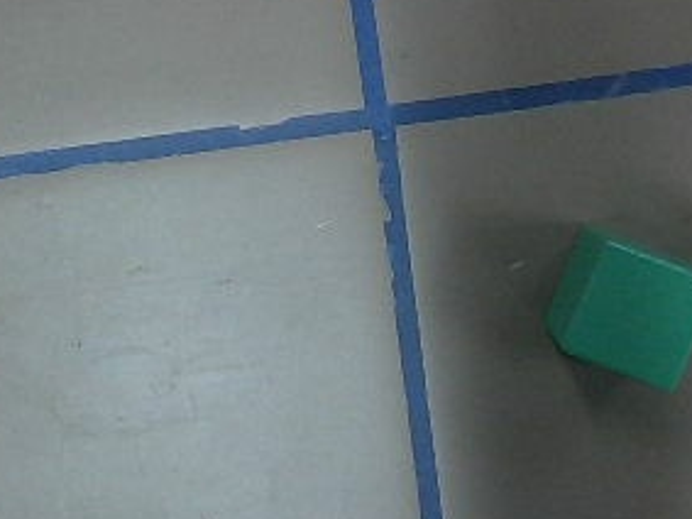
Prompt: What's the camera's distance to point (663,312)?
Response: 46.7 centimetres.

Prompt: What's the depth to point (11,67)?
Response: 49.8 centimetres.

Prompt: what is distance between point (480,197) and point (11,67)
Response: 21.8 centimetres.

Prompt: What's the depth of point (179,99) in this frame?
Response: 50.0 centimetres.

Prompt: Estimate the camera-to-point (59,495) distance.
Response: 53.4 centimetres.

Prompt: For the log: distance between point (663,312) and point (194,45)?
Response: 22.9 centimetres.

